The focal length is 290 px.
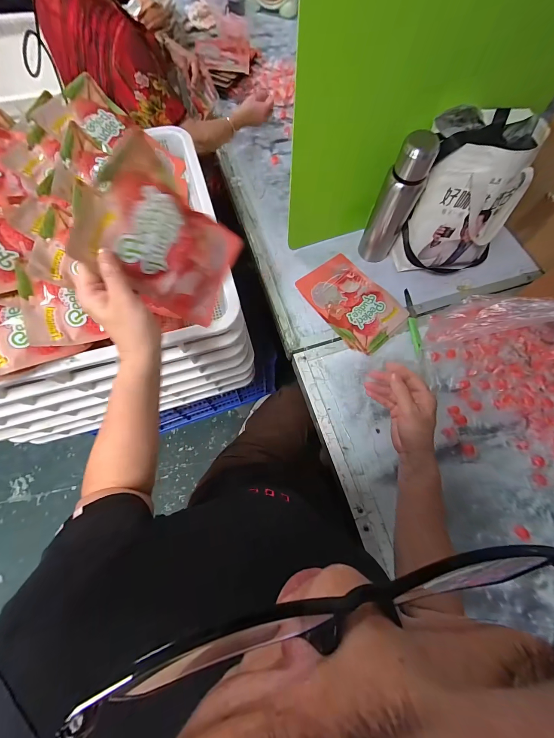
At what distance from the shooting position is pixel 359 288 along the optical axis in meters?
0.72

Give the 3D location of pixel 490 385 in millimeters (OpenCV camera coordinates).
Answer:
(466, 36, 631)

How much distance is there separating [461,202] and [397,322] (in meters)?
0.26

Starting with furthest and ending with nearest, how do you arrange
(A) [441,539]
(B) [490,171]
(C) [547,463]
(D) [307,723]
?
1. (C) [547,463]
2. (B) [490,171]
3. (A) [441,539]
4. (D) [307,723]

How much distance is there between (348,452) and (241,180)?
2.637 ft

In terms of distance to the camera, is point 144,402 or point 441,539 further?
point 441,539

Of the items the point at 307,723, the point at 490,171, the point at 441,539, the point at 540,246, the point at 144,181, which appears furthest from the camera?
the point at 540,246

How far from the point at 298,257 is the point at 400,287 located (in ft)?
0.90

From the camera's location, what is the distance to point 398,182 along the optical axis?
555 millimetres

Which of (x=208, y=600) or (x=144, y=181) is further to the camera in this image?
(x=208, y=600)

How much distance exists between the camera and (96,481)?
370 millimetres

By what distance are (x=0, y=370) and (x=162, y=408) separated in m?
0.41

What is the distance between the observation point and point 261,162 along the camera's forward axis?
87.1 cm

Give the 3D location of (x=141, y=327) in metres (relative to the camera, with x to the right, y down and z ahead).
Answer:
(-0.158, -0.048, 0.337)

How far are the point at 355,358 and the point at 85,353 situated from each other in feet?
1.72

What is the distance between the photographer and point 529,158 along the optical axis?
0.49 m

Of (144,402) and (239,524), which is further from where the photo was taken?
(239,524)

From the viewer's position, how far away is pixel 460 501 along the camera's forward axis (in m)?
0.57

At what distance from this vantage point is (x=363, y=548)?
1.706 feet

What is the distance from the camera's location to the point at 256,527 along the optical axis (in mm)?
583

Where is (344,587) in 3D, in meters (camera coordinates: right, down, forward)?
(0.022, 0.070, 0.093)

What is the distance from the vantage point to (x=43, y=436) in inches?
29.03

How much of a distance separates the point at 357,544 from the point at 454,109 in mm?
826
